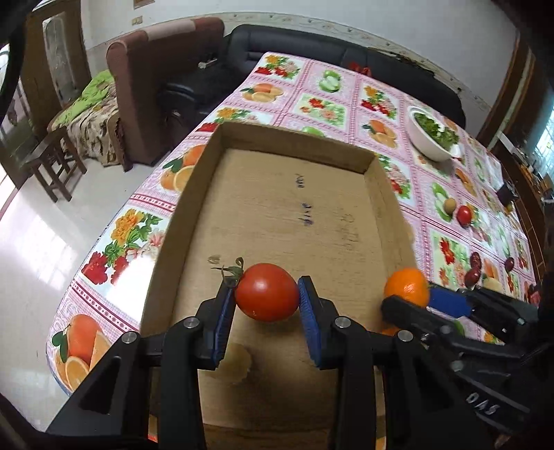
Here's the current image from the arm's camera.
Need the closer of the table at <104, 242> and the pale fruit at <239, 360> to the camera.
(A) the table
(B) the pale fruit
B
How far into the scene is the box at <287, 215>, counting from the camera?
(A) 8 inches
(B) 16 inches
A
check: width of the tomato at <267, 292> < 0.6 inches?
(A) No
(B) Yes
A
